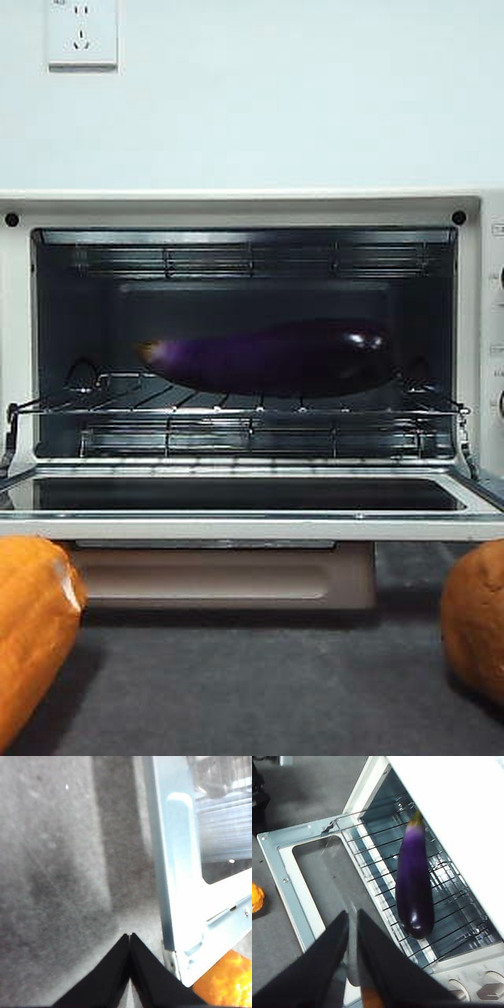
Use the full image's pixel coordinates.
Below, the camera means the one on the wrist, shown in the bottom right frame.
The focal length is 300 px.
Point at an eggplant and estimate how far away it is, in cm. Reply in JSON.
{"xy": [412, 881], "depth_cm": 41.8}
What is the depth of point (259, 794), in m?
0.40
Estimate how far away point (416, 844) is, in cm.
44.0
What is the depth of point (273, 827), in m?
0.52
